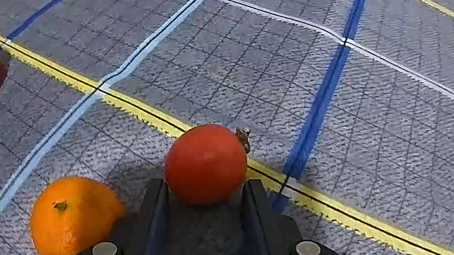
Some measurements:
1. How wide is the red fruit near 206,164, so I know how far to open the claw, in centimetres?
3.0cm
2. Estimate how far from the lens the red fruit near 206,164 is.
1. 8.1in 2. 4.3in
2. 4.3in
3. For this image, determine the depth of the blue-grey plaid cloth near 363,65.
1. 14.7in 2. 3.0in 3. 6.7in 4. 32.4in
3. 6.7in
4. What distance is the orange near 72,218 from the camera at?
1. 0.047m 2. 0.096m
2. 0.096m
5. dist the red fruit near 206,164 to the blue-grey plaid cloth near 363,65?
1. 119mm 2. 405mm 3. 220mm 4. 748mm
1. 119mm
